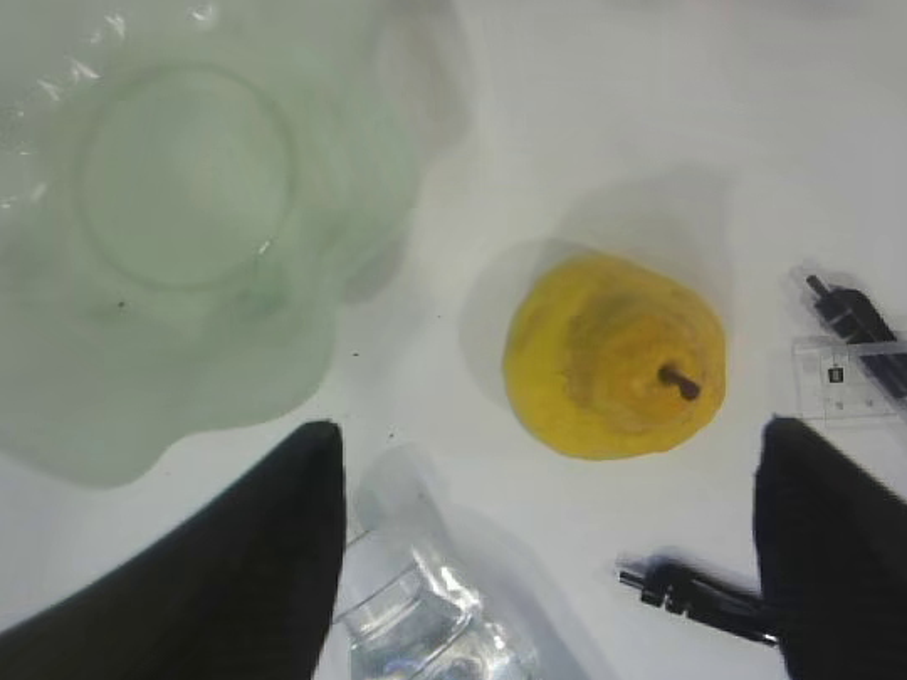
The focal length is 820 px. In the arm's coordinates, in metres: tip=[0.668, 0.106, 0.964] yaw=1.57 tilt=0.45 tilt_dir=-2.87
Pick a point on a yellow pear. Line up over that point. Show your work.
Yellow pear: at (613, 356)
Spot straight below the gripper: (595, 397)
Offset right in the image: about 0.005 m
Offset up in the image: about 0.012 m
Image right, in the arm's axes = (cos(yaw), sin(yaw)) = (cos(1.57), sin(1.57)) = (0.001, 1.000)
Image up, in the arm's axes = (-sin(yaw), cos(yaw)) = (-1.000, 0.001)
Move = offset right * image right + offset up * image up = 0.005 * (0.001, 1.000) + 0.012 * (-1.000, 0.001) = (-0.012, 0.005) m
Goal = tip + move = (0.668, 0.106) + (-0.012, 0.005) = (0.656, 0.111) m
Distance to move = sqrt((-0.012)^2 + 0.005^2) = 0.013 m
Lined up before moving (within 0.02 m)? 0.013 < 0.02, so yes
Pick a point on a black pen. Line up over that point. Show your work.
Black pen: at (845, 309)
Spot straight below the gripper: (595, 397)
Offset right in the image: about 0.084 m
Offset up in the image: about 0.027 m
Image right, in the arm's axes = (cos(yaw), sin(yaw)) = (cos(1.57), sin(1.57)) = (0.001, 1.000)
Image up, in the arm's axes = (-sin(yaw), cos(yaw)) = (-1.000, 0.001)
Move = offset right * image right + offset up * image up = 0.084 * (0.001, 1.000) + 0.027 * (-1.000, 0.001) = (-0.027, 0.084) m
Goal = tip + move = (0.668, 0.106) + (-0.027, 0.084) = (0.641, 0.190) m
Distance to move = sqrt((-0.027)^2 + 0.084^2) = 0.088 m
Lined up before moving (within 0.02 m)? 0.088 >= 0.02, so no
